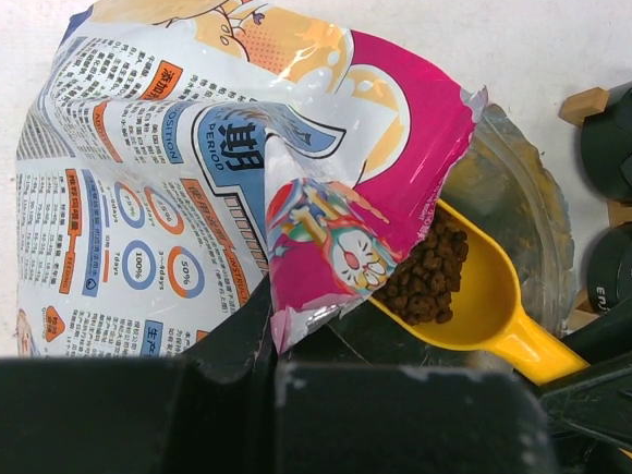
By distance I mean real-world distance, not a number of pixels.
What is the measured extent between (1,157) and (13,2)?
0.433 feet

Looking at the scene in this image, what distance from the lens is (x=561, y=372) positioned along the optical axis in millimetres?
199

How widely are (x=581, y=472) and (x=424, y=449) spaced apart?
576 mm

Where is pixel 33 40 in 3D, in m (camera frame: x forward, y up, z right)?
(0.355, 0.169, -0.244)

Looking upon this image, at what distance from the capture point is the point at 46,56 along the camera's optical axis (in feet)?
1.17

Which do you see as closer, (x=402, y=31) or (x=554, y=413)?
(x=554, y=413)

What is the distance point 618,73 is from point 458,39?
0.635 ft

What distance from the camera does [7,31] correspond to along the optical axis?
350 millimetres

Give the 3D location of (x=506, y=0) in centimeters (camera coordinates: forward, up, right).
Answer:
(44.6, 24.6, 19.7)

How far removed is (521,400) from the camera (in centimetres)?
3.2

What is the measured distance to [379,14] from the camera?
1.372 ft

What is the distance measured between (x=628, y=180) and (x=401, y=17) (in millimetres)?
270

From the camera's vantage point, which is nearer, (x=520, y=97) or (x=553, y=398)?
(x=553, y=398)

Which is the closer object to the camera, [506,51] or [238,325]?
[238,325]

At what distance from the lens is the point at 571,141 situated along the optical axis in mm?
467

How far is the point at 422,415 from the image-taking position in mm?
31

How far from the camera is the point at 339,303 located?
0.10 meters

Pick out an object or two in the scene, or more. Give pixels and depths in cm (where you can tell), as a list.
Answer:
- yellow scoop (484, 300)
- wooden stand (629, 214): 46.0 cm
- pink-and-blue printed bag (205, 174)
